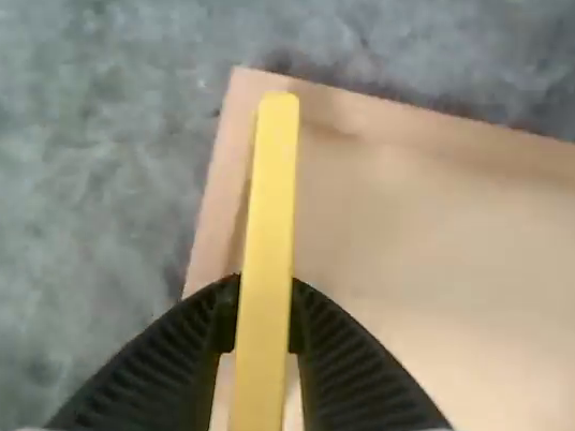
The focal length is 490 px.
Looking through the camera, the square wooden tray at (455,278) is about 123 mm away.
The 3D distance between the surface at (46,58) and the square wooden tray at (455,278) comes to 123 mm.
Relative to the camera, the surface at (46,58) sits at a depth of 133 mm.
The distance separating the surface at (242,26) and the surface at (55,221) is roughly 78 mm.
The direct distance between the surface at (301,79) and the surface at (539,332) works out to 87 mm.
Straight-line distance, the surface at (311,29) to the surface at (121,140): 60 mm.
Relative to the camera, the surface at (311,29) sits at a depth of 122 mm.
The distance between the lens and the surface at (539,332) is 123 mm.
